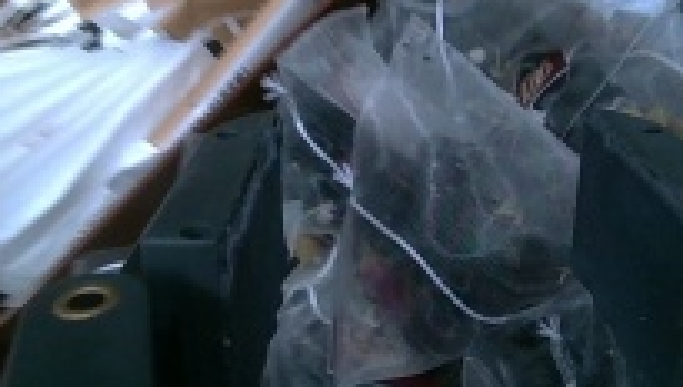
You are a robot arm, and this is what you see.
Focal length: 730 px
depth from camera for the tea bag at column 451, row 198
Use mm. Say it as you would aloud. One hundred thirty-one millimetres.
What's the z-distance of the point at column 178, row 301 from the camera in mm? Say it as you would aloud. Seventy-two millimetres.
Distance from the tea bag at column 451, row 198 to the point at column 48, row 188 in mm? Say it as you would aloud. Seventy-nine millimetres.
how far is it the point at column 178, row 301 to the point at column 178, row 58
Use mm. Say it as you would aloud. Eighty-six millimetres.
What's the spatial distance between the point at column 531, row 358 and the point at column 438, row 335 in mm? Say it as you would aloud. Sixteen millimetres.
